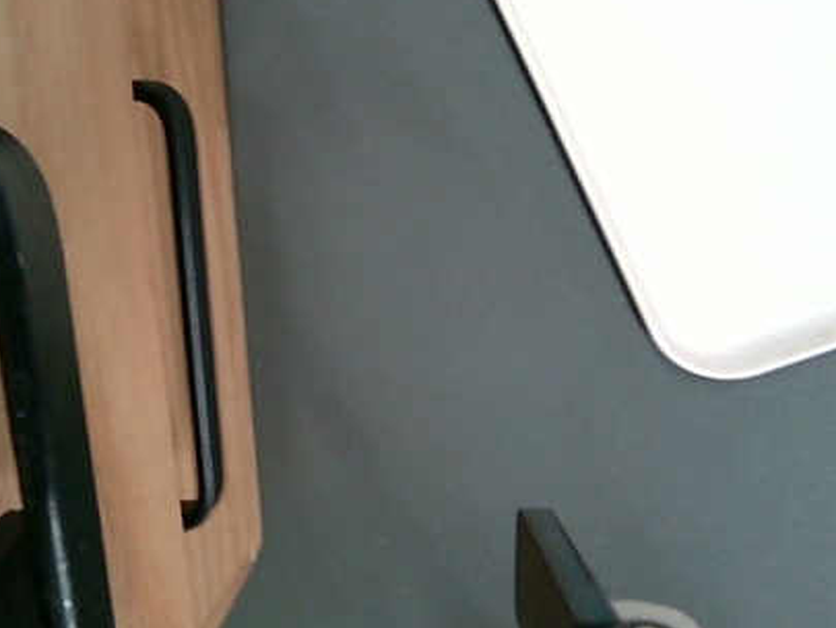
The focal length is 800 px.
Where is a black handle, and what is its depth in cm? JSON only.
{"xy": [174, 112], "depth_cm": 28.0}
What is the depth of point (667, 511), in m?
0.396
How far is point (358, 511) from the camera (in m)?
0.441
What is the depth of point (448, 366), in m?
0.407
